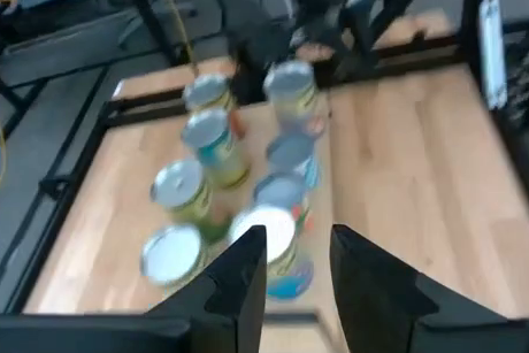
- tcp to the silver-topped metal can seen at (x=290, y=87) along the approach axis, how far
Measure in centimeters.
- 40.3 cm.
